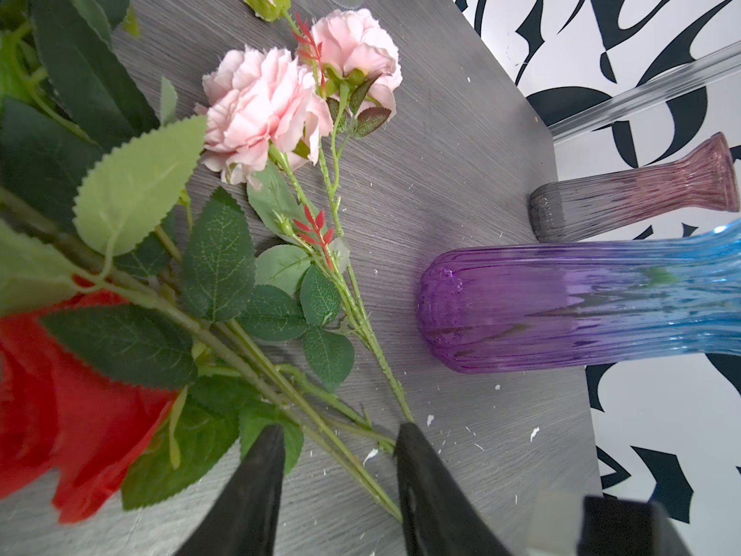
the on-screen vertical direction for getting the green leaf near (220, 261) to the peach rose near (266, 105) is up
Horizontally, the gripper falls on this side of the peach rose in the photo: right
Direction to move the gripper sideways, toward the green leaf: left.
